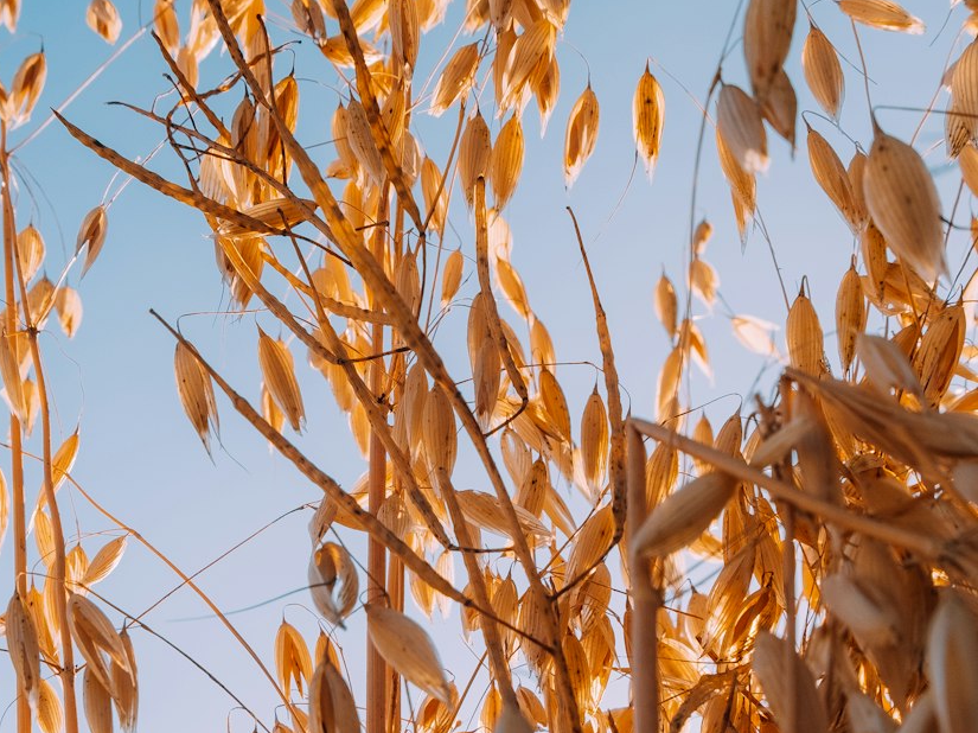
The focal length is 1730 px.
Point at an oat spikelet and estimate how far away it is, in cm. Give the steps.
Location: (906, 204)
Edge pixels: (877, 129), (934, 285)
Apparent size = √((934 - 877)² + (285 - 129)²) = 166 px
True size ≈ 2.3 cm
Distance = focal length × true size / apparent size = 1730 × 2.3 / 166 = 24.0 cm
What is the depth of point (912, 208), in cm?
24.0
